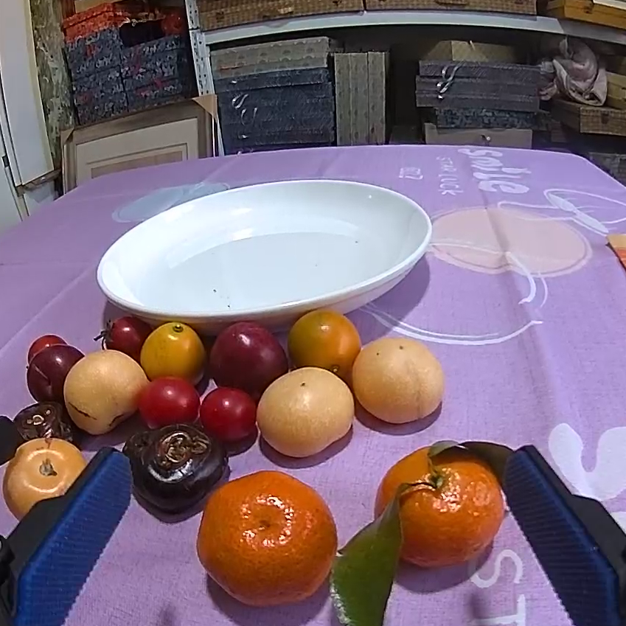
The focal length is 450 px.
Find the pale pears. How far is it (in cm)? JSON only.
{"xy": [306, 413], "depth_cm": 19.0}
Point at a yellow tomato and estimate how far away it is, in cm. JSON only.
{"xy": [173, 350], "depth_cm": 22.8}
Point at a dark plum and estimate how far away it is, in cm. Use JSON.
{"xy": [248, 357], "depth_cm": 22.0}
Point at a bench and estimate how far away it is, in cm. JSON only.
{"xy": [582, 371], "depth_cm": 22.7}
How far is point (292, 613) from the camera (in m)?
0.139
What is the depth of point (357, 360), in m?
0.218
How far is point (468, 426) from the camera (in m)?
0.207
